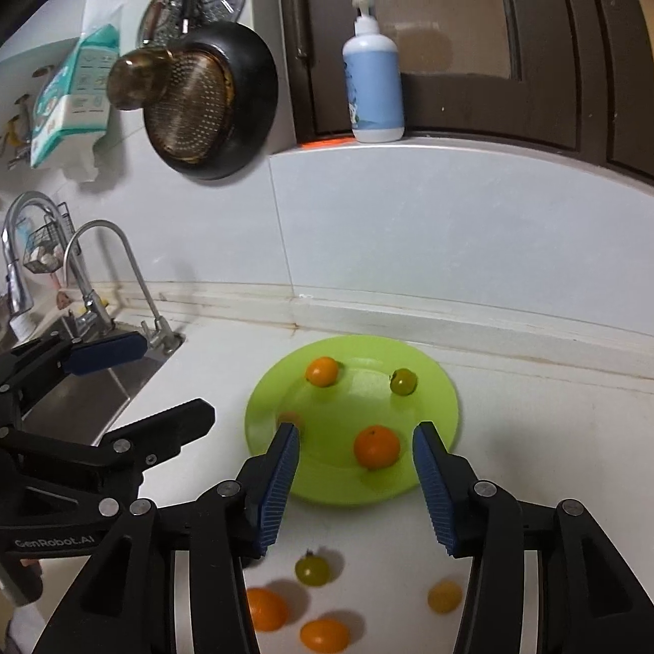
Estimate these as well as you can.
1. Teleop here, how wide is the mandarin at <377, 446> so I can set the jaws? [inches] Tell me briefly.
In reality, the mandarin at <377, 446> is 1.6 in wide.
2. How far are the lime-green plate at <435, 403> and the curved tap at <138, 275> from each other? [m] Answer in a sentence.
Between the lime-green plate at <435, 403> and the curved tap at <138, 275>, the distance is 0.445 m.
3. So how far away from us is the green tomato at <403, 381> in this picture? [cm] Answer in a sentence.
Along the camera's viewing axis, the green tomato at <403, 381> is 31.7 cm out.
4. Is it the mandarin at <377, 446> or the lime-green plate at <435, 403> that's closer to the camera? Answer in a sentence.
The nearer to the camera, of the mandarin at <377, 446> and the lime-green plate at <435, 403>, is the mandarin.
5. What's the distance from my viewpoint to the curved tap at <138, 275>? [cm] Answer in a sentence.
From the viewpoint of this photo, the curved tap at <138, 275> is 37.6 cm away.
